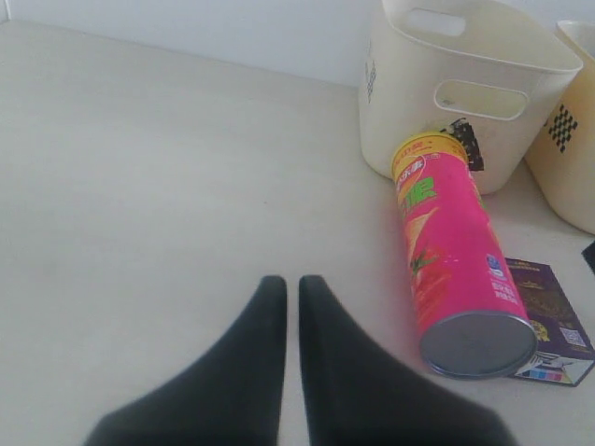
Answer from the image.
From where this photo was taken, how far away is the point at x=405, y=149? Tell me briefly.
It's about 42.0 cm away.
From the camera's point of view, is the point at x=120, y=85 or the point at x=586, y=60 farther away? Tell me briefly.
The point at x=120, y=85 is further.
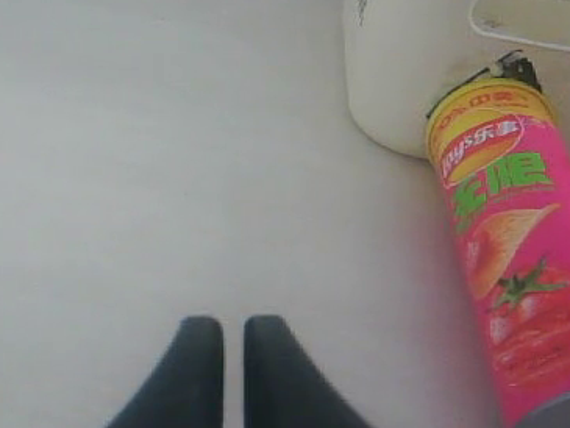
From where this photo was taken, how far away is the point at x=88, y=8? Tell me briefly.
It's about 55.6 cm away.
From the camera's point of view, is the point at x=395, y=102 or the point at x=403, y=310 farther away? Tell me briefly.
The point at x=395, y=102 is further.
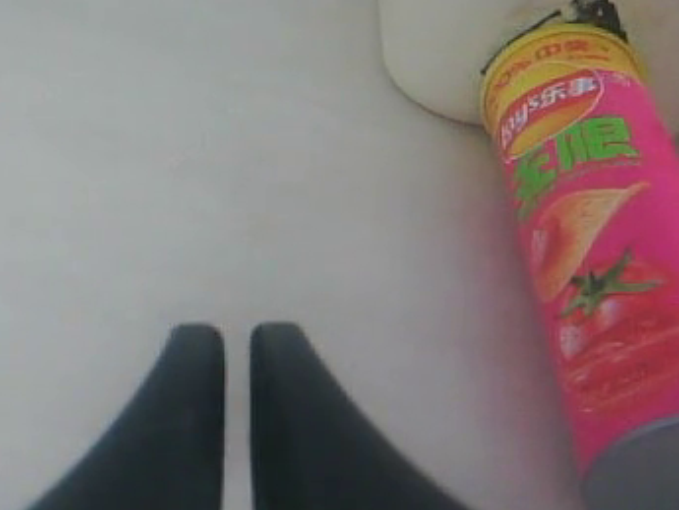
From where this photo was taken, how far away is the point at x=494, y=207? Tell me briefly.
It's about 43.8 cm away.
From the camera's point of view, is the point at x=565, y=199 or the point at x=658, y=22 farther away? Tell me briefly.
The point at x=658, y=22 is further.
